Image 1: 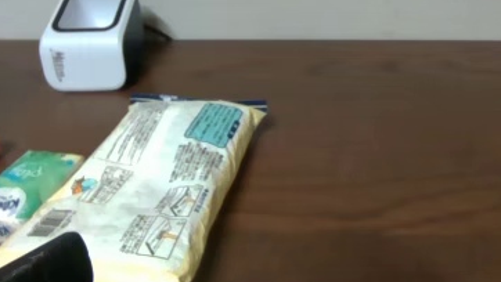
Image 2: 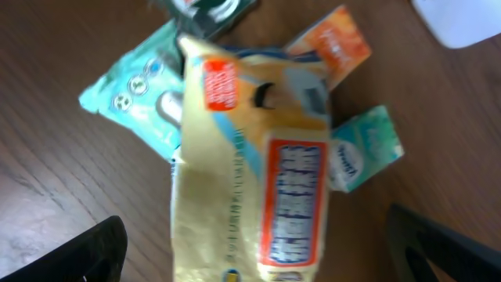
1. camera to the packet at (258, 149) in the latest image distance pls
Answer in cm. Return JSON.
{"estimate_cm": 14.8}
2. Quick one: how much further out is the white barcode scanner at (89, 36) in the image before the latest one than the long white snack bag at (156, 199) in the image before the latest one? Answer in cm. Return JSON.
{"estimate_cm": 18.1}
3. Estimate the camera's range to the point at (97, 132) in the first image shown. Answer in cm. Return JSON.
{"estimate_cm": 45.2}
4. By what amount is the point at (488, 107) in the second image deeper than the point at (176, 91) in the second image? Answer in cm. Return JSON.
{"estimate_cm": 15.1}
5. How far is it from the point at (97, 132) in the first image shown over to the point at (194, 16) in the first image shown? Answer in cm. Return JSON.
{"estimate_cm": 22.8}
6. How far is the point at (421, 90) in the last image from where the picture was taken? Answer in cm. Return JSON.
{"estimate_cm": 28.2}
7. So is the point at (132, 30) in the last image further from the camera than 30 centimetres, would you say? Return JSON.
{"estimate": false}
